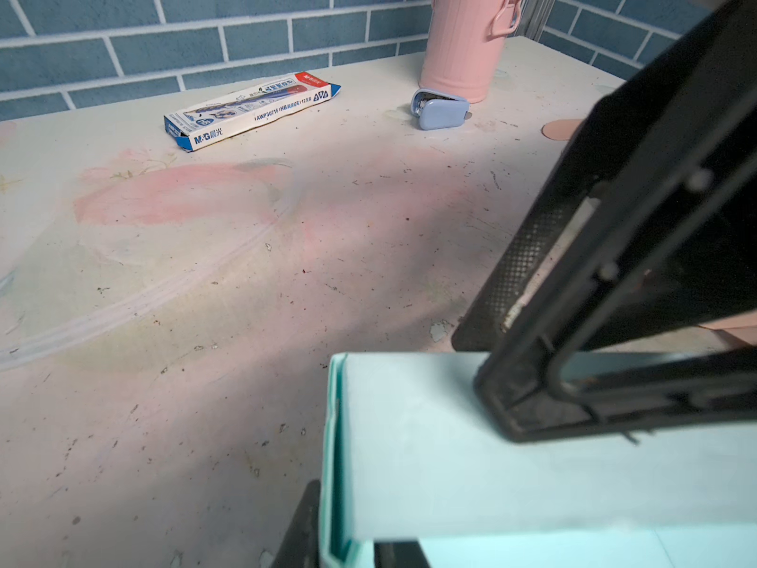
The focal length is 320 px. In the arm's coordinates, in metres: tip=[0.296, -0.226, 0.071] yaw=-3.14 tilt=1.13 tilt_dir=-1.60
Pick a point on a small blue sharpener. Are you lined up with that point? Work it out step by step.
Small blue sharpener: pixel (442, 111)
Going straight down, the gripper lands at: (343, 495)
Offset right in the image ≈ 0.112 m
Offset up in the image ≈ 0.359 m
Image right, in the arm's axes = (cos(yaw), sin(yaw)) = (cos(-3.14), sin(-3.14)) = (-1.000, -0.002)
Image up, in the arm's axes = (-sin(yaw), cos(yaw)) = (0.002, -1.000)
Move = offset right · image right + offset up · image up = 0.112 · (-1.000, -0.002) + 0.359 · (0.002, -1.000) = (-0.111, -0.359) m
Goal = tip + move = (0.296, -0.226) + (-0.111, -0.359) = (0.185, -0.585) m
Length of the move = √((-0.111)² + (-0.359)²) = 0.376 m
Lined up (within 0.02 m)? 0.376 ≥ 0.02, so no
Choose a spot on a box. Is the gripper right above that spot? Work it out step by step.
Box: pixel (221, 117)
Going straight down, the gripper lands at: (343, 495)
Offset right in the image ≈ -0.120 m
Offset up in the image ≈ 0.325 m
Image right, in the arm's axes = (cos(yaw), sin(yaw)) = (cos(-3.14), sin(-3.14)) = (-1.000, -0.002)
Image up, in the arm's axes = (-sin(yaw), cos(yaw)) = (0.002, -1.000)
Move = offset right · image right + offset up · image up = -0.120 · (-1.000, -0.002) + 0.325 · (0.002, -1.000) = (0.121, -0.325) m
Goal = tip + move = (0.296, -0.226) + (0.121, -0.325) = (0.417, -0.551) m
Length of the move = √(0.121² + (-0.325)²) = 0.347 m
Lined up (within 0.02 m)? 0.347 ≥ 0.02, so no
